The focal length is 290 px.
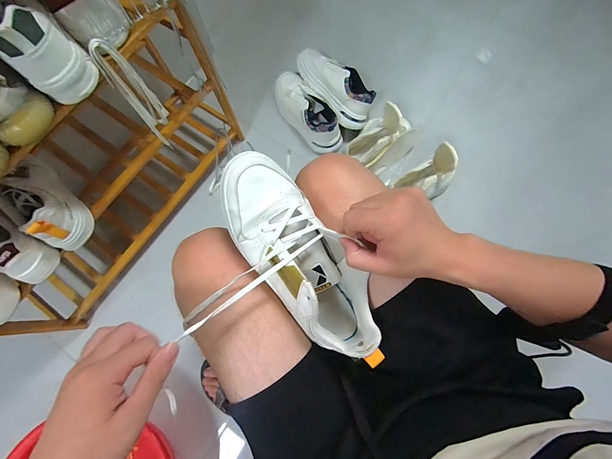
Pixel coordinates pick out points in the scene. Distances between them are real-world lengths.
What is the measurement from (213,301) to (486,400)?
340 mm

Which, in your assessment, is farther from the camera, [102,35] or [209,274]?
[102,35]

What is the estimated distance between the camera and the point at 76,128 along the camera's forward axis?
2.214 ft

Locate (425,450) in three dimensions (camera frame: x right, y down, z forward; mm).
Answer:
(132, 244, 322)

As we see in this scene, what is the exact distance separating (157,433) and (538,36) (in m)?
1.938

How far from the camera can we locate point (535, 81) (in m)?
1.369

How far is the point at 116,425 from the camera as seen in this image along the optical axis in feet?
0.758

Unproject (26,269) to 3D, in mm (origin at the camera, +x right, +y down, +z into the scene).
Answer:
(-499, 71, 531)

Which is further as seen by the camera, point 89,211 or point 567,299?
point 89,211

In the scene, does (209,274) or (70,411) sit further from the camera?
(209,274)

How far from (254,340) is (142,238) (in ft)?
1.950

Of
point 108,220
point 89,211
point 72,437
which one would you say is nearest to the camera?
point 72,437

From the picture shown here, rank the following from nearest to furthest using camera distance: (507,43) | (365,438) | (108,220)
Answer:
(365,438) < (108,220) < (507,43)

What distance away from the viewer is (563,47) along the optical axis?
4.091ft

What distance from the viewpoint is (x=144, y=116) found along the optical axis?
0.566m

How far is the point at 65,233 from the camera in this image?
545mm

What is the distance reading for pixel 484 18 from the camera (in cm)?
133.1

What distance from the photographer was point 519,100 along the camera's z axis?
4.762 feet

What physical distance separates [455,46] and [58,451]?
187.6cm

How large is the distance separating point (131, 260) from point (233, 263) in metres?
0.546

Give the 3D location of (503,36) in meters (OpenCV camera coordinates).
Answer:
(0.898, -0.880, 1.339)

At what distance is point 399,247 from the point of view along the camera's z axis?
30.2 cm

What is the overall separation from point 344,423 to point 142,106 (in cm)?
60.8
